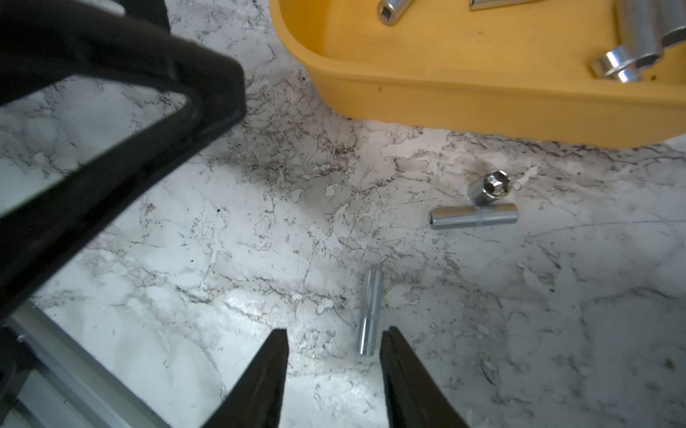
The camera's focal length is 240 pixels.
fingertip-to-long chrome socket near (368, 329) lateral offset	right 18 mm
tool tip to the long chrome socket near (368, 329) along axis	34 mm
